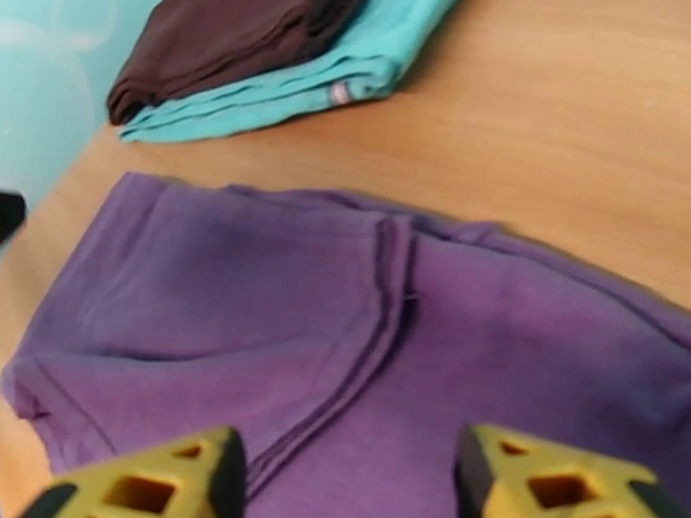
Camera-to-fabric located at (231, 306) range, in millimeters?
278 mm.
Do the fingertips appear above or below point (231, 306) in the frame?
Below.
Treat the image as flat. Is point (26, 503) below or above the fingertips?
Below.
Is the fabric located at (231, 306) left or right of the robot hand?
Left.
